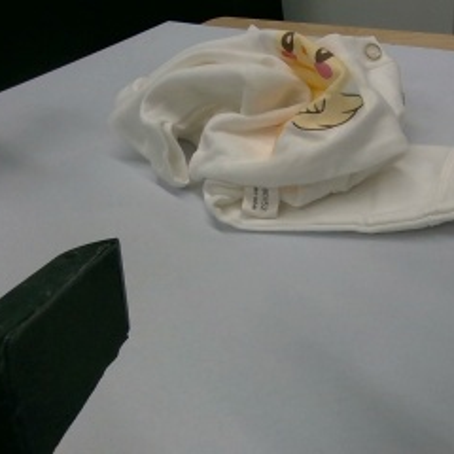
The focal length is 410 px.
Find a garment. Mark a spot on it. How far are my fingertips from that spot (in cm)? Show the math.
Where the fingertips would meet: pixel (315, 258), depth ≈ 11.2 cm
Garment: pixel (284, 103), depth ≈ 25.6 cm
Forward = object depth - fingertip depth = 25.6 - 11.2 = 14.4 cm
Right of the fingertips ≈ -0.7 cm
Down from the fingertips ≈ -8.6 cm
Straight-line distance = √(forward² + right² + down²) = √(14.4² + (-0.7)² + (-8.6)²) = 16.8 cm
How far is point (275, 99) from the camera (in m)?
0.254
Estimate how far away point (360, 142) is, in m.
0.218
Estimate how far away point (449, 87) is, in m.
0.325
